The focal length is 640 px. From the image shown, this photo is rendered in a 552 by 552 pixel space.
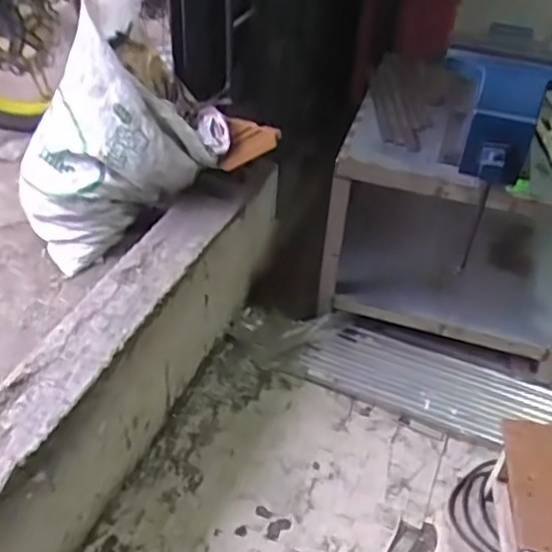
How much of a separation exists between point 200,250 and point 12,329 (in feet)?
1.394

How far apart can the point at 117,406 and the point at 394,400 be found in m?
0.692

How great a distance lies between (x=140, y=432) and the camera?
4.479 ft

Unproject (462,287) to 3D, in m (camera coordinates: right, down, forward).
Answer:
(0.475, 0.029, 1.621)

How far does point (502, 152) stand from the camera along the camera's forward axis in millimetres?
1197

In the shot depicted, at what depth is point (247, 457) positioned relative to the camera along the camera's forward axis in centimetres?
144.6

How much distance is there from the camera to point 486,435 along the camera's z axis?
151.6 cm

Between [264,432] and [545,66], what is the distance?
98.1 centimetres

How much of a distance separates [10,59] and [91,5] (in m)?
0.609

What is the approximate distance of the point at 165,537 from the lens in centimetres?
130.0

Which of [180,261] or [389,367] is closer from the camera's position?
[180,261]

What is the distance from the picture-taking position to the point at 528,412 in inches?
62.29

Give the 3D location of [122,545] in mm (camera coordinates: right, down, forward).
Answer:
(-306, 535, 1277)

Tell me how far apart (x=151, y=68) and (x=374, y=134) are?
50.4 centimetres

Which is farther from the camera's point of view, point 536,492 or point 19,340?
point 19,340

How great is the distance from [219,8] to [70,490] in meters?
0.971

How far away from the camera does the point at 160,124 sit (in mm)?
1359

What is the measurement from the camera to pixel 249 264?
1712 mm

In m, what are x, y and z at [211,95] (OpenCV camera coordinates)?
(-0.146, -0.411, 1.437)

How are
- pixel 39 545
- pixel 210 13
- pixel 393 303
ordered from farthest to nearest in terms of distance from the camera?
1. pixel 393 303
2. pixel 210 13
3. pixel 39 545

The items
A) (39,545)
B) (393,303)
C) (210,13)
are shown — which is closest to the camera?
(39,545)

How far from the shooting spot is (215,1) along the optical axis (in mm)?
1266
